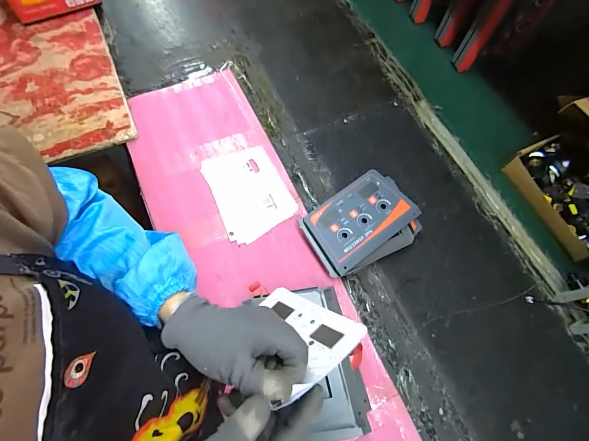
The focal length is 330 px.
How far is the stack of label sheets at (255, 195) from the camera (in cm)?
66.4
